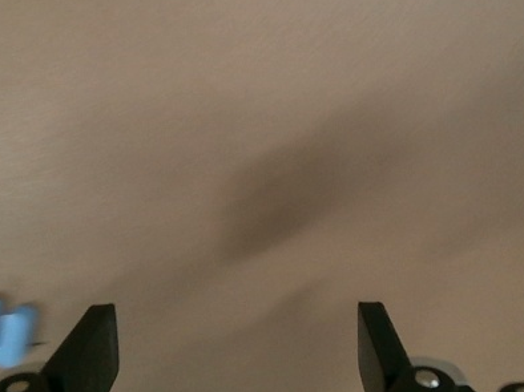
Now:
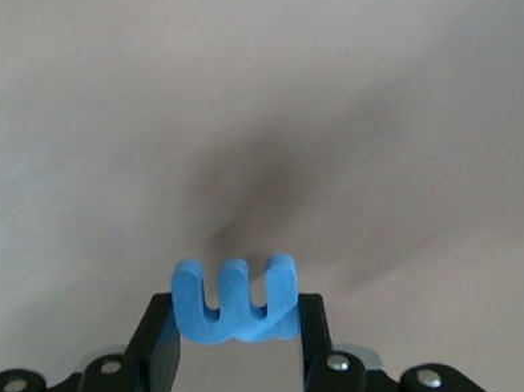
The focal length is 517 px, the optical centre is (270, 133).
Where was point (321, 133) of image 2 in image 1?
[212, 93]
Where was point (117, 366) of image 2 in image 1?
on the gripper
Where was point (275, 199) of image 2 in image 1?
[169, 148]
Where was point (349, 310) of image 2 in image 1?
[226, 257]
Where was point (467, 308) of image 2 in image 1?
[332, 269]
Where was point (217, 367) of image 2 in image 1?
[106, 294]
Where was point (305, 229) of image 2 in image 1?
[192, 177]
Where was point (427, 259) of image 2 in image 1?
[299, 219]
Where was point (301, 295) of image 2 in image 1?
on the gripper
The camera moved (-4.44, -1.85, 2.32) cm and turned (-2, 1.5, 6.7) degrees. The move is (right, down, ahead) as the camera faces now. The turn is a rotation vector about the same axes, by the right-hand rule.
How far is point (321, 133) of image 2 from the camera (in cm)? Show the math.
Same point in image 1: (212, 93)
Lens distortion: small
With the camera's turn undone = (212, 93) rotated by (2, -1.5, -6.7) degrees = (193, 83)
Shift in x = 193 - 321 = -128 px
Pixels from centre = 193 - 270 = -77 px
Depth = (focal length · move right - pixels from centre · move ahead) / shift = (517 · (-4.44) - (-77) · 2.32) / (-128) = (-2295.48 - (-178.64)) / (-128) = -2116.84 / (-128) = 16.5 cm
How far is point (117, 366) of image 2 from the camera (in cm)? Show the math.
Same point in image 1: it moves with the camera, so can't triangulate
Estimated depth ≈ 11.5 cm
